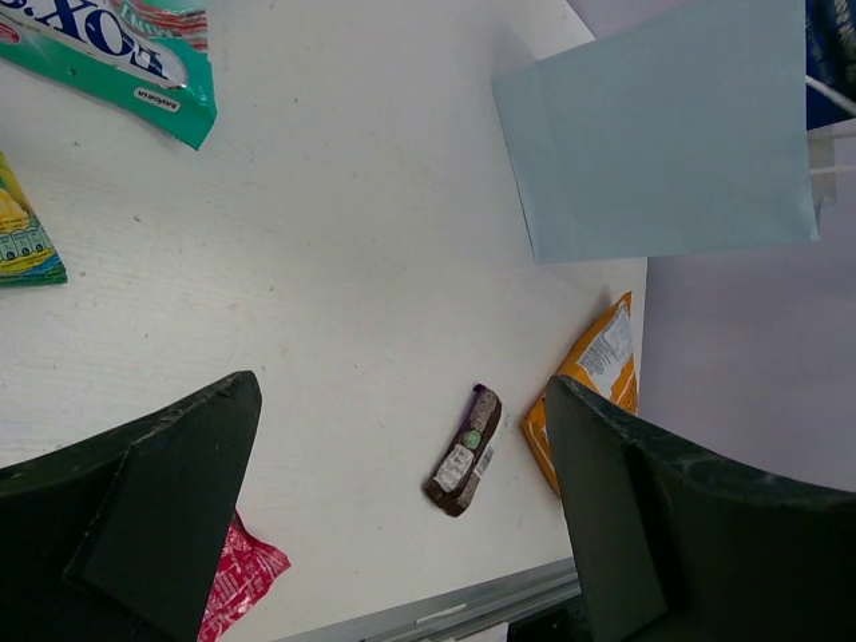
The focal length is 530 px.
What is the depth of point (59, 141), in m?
0.275
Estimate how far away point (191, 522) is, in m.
0.108
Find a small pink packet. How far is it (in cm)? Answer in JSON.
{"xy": [250, 562], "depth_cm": 32.5}
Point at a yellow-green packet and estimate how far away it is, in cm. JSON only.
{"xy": [31, 261], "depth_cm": 24.7}
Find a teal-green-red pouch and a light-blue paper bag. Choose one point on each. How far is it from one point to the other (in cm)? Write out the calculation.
Teal-green-red pouch: at (135, 54), depth ≈ 26.4 cm
Light-blue paper bag: at (656, 137), depth ≈ 46.4 cm
Offset across the image ≈ 35.7 cm
Depth offset = 46.4 - 26.4 = 20.0 cm
Straight-line distance = sqrt(offset across the image^2 + depth offset^2) = sqrt(35.7^2 + 20.0^2) = 40.9 cm
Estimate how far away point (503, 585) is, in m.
0.571
